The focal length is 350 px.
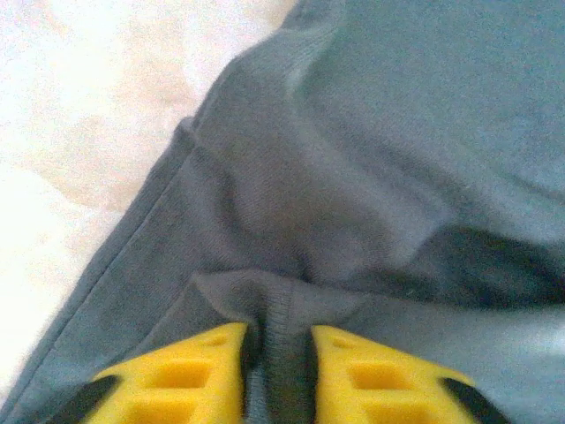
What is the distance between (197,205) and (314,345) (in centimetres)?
4.7

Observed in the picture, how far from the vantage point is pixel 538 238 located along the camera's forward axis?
0.304ft

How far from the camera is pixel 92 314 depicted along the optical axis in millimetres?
97

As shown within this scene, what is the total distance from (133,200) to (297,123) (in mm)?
51

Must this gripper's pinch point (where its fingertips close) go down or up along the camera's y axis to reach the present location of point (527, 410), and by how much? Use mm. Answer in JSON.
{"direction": "down", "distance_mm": 20}

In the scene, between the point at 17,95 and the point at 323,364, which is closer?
the point at 323,364

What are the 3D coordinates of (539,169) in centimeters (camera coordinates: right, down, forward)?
(7.4, -1.3, 9.6)

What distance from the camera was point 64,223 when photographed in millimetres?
99

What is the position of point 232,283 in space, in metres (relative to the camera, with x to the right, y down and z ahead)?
(-0.012, 0.018, 0.091)

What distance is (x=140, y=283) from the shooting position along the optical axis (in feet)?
0.31

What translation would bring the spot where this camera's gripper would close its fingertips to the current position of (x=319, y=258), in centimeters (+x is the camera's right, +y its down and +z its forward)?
(1.1, -2.3, 0.0)

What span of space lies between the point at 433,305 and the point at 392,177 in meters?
0.04

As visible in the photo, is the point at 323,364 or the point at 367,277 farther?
the point at 367,277

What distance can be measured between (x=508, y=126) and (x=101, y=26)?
114 millimetres

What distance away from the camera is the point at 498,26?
3.72 inches

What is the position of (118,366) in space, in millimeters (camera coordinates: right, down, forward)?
(-31, 30, 68)

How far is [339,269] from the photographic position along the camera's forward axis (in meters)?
0.09

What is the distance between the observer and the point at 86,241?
100 millimetres

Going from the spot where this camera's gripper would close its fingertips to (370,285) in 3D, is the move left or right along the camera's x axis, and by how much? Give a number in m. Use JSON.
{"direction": "right", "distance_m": 0.025}

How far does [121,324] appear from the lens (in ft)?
0.32

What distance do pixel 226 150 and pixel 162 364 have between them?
0.05 m

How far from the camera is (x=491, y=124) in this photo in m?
0.10

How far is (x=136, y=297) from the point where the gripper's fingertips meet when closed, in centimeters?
4.2
